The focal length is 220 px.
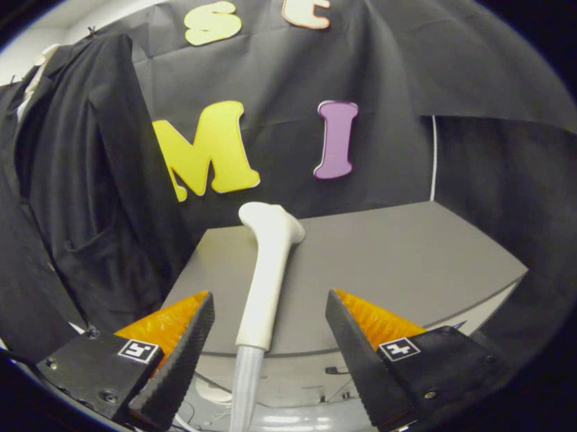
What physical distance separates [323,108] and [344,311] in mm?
678

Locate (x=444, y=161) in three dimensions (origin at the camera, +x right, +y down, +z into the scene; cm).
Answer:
(56.7, -21.3, 62.9)

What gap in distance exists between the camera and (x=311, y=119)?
0.629 m

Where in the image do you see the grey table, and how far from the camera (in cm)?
(412,266), 24.8 cm

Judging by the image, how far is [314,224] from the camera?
1.359 ft

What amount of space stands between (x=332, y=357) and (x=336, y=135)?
2.252 ft

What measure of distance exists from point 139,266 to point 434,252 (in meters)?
0.402

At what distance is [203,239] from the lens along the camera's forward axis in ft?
1.304

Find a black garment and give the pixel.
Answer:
[80,205]

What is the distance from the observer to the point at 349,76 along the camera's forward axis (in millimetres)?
565

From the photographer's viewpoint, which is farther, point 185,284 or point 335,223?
point 335,223

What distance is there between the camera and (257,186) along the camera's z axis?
2.272ft

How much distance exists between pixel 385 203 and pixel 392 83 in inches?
20.08

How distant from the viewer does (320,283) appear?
25.2 cm

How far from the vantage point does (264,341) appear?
151 millimetres

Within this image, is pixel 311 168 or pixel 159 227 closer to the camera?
pixel 159 227

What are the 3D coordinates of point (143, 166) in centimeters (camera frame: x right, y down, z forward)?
(-18.1, -7.0, 23.0)

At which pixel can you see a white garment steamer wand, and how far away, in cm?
(267, 275), 21.1 cm

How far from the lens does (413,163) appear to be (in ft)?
2.290

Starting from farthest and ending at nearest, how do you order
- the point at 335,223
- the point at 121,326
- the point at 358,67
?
the point at 358,67 > the point at 335,223 > the point at 121,326
